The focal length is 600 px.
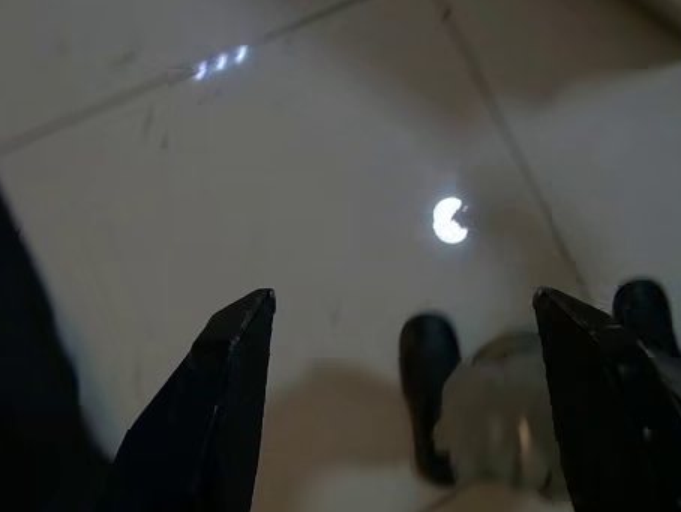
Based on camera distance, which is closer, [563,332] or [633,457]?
[633,457]

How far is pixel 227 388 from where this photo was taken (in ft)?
0.27

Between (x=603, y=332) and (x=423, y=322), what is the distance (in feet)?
1.91

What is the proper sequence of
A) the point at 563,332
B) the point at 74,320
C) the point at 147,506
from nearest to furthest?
the point at 147,506, the point at 563,332, the point at 74,320

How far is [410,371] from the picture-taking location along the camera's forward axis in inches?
25.94

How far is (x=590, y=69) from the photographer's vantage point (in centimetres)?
76.6

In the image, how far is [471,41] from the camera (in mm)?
747

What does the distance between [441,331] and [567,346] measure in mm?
575

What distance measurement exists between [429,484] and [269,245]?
321 millimetres

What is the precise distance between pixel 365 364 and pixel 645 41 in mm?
579

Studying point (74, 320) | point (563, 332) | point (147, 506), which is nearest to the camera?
point (147, 506)

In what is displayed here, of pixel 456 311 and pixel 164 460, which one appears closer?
pixel 164 460

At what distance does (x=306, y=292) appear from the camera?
0.68 metres

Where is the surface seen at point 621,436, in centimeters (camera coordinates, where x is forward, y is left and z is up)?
(7.9, -3.7, -2.4)

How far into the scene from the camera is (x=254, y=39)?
735 millimetres

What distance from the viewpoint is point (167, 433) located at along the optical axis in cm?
7.6

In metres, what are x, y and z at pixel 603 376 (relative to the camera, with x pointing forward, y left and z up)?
(0.085, -0.037, -0.017)

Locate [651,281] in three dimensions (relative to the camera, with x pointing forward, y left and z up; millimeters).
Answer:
(702, -370, -30)

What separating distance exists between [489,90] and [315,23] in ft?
0.76

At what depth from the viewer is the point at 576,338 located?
9.5 cm

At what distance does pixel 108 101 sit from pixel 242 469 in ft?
2.28

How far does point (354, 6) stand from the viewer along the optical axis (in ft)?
2.45
